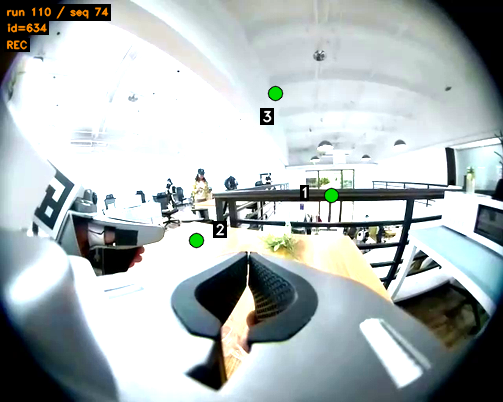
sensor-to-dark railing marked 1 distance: 0.66 meters.
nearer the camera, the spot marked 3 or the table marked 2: The table marked 2.
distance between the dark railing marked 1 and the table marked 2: 0.88 meters.
